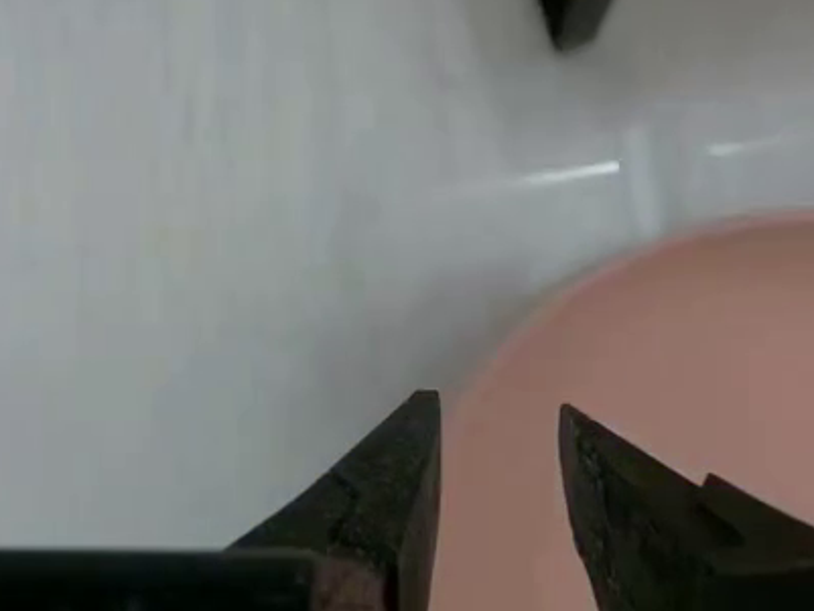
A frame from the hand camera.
**What's the remaining forward stroke to the salmon plate at [792, 421] in m?**
0.054 m

**Need the vertical delta between the gripper's pointing axis and the salmon plate at [792, 421] in end-effector coordinates. [m]**
Down by 0.034 m

**Relative to my gripper, is the salmon plate at [792, 421] on the left or the right?**
Right

